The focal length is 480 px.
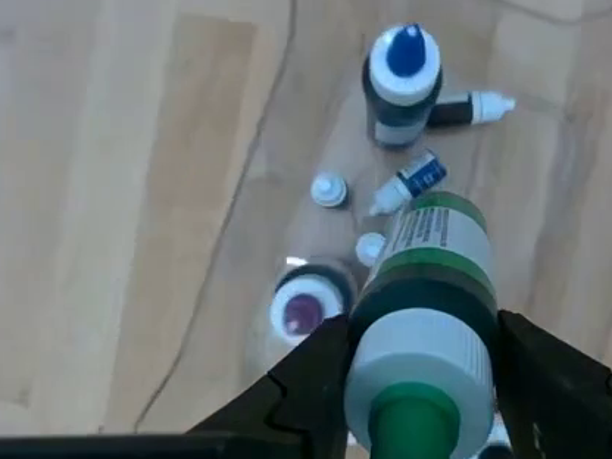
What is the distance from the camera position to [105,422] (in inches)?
12.09

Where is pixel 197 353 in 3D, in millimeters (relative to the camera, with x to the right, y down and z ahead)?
(-65, 76, 299)

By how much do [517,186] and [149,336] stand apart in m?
0.241

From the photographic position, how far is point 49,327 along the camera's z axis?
1.030 feet

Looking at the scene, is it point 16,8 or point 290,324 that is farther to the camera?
point 16,8

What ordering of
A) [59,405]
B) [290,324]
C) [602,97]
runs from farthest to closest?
[59,405]
[602,97]
[290,324]

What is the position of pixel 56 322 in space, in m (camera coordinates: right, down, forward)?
(-0.152, 0.058, 0.313)

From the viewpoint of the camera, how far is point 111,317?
1.010 ft

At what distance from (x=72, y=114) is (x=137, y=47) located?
5.7cm

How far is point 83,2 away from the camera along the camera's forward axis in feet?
1.038

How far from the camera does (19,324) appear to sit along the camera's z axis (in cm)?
31.7

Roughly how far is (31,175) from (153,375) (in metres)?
0.144

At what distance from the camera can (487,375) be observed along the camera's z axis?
0.080 meters

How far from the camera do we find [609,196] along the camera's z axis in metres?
0.262

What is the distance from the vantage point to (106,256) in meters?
0.309

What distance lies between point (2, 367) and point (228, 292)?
0.491ft

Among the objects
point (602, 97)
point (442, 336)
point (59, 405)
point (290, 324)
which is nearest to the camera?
point (442, 336)

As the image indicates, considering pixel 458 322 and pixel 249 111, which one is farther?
pixel 249 111

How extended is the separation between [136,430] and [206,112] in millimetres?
199

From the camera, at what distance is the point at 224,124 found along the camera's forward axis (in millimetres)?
299

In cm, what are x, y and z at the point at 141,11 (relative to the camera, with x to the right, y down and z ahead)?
(-9.8, -13.3, 31.0)

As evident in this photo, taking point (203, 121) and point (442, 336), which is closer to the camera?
point (442, 336)

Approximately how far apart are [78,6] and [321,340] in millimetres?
310
